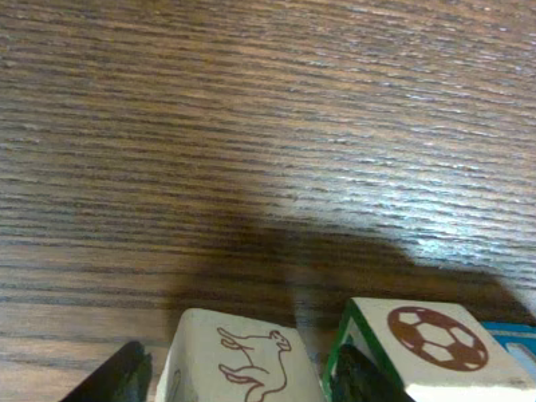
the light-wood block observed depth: 9 cm.
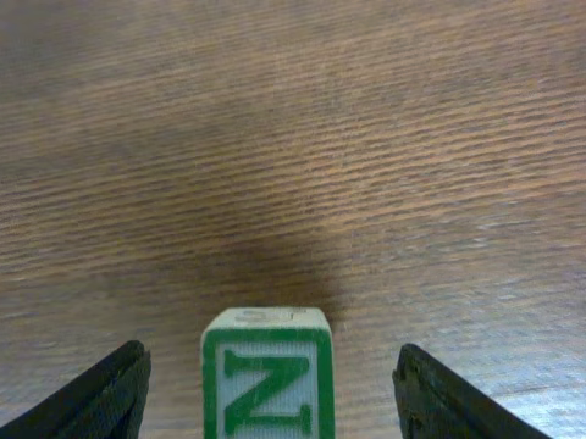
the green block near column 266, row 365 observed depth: 9 cm.
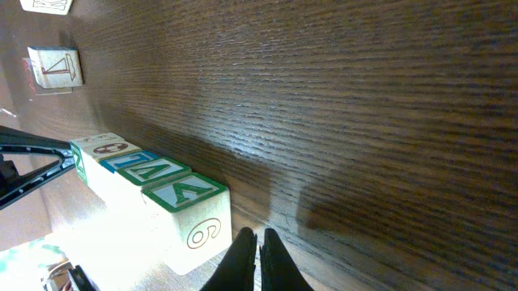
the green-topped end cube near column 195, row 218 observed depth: 11 cm.
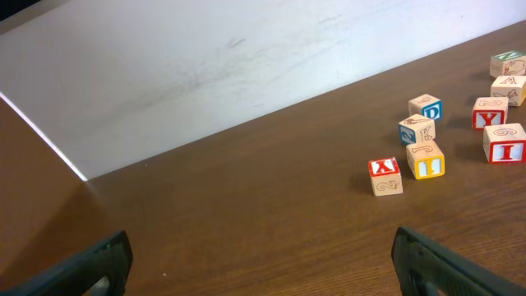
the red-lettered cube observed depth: 29 cm.
